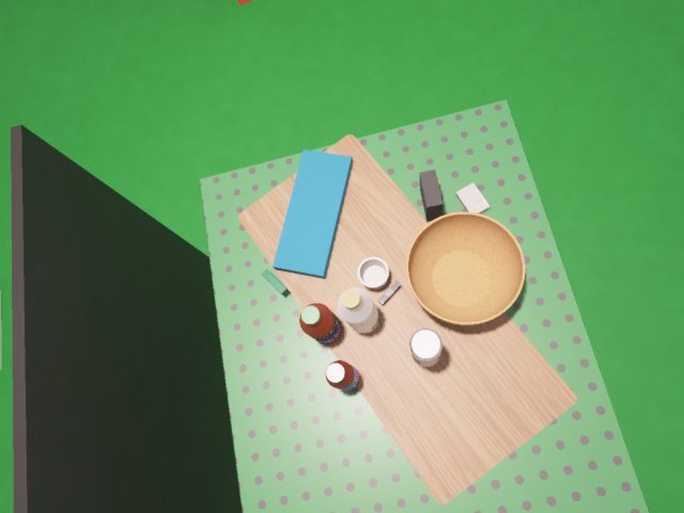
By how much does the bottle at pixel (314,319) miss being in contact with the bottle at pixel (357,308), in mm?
13

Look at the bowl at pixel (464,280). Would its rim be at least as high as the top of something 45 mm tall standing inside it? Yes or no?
yes

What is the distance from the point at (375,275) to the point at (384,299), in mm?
54

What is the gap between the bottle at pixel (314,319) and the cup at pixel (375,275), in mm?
77

